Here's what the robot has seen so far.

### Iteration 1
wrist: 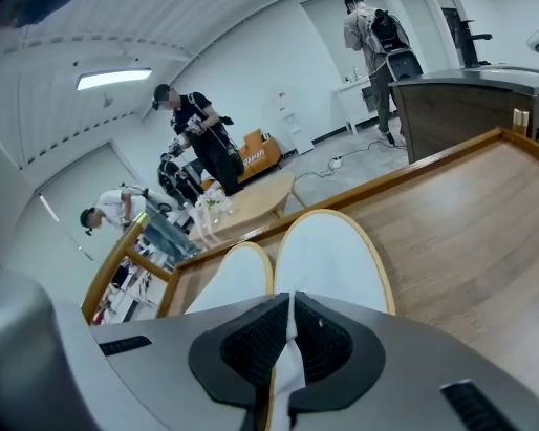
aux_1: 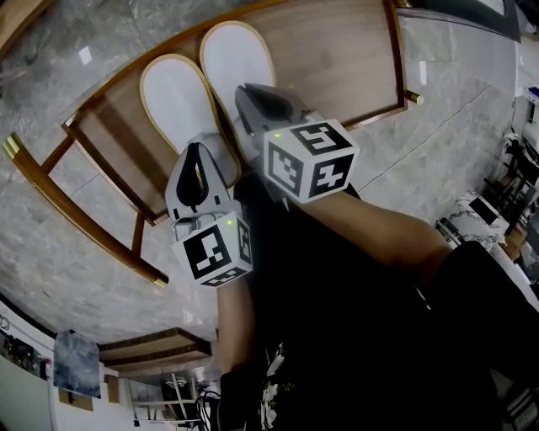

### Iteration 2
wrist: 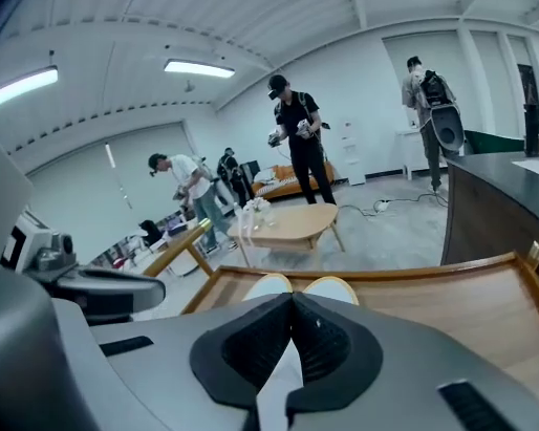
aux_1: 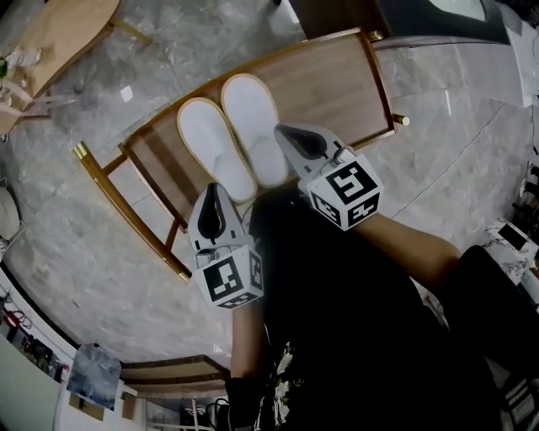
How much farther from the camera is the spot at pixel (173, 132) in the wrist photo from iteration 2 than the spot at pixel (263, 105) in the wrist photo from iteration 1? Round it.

0.6 meters

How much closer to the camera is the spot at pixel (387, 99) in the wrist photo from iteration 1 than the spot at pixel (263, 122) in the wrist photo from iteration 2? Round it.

2.2 meters

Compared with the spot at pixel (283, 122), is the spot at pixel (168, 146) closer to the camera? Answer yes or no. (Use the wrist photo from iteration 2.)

no

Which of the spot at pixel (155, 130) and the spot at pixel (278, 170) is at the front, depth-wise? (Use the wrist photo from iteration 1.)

the spot at pixel (278, 170)

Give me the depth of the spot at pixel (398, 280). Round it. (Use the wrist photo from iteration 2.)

about 0.2 meters

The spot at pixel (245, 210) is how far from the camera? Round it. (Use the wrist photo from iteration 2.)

about 1.2 meters

